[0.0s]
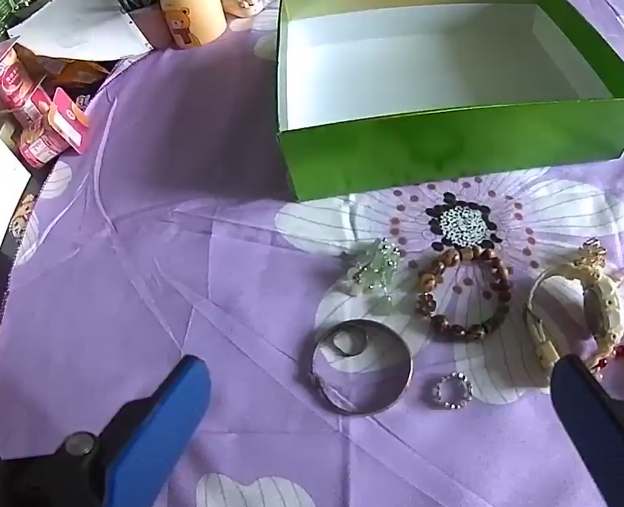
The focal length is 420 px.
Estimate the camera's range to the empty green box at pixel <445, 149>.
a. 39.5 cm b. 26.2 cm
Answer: b. 26.2 cm
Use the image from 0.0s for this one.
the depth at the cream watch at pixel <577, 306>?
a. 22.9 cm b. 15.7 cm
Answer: a. 22.9 cm
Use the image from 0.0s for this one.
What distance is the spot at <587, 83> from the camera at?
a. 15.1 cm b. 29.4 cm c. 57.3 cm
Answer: b. 29.4 cm
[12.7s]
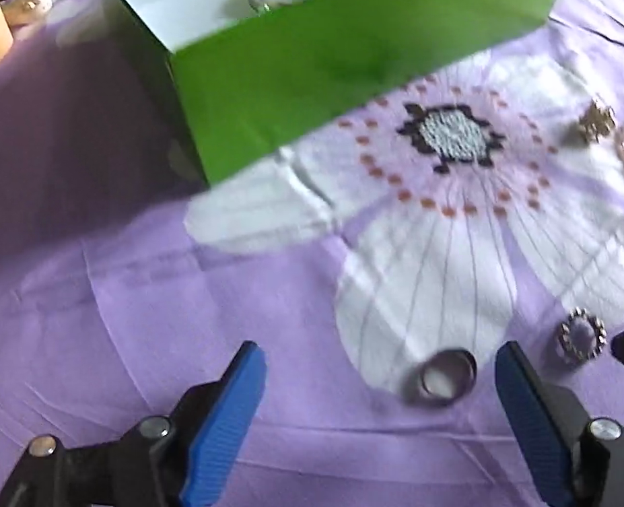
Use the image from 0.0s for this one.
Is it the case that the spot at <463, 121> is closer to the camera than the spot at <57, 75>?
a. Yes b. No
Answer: a. Yes
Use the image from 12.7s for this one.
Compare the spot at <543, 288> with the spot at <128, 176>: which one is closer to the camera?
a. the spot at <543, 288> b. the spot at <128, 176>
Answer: a. the spot at <543, 288>
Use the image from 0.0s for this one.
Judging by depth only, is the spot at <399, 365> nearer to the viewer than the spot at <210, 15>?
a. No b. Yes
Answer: b. Yes
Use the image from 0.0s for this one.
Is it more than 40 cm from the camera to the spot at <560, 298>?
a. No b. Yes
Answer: a. No
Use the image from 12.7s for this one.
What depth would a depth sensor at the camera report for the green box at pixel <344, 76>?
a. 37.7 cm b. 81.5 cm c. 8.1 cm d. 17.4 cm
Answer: d. 17.4 cm
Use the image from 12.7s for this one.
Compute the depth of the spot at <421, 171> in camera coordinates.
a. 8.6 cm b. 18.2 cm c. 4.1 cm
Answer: b. 18.2 cm
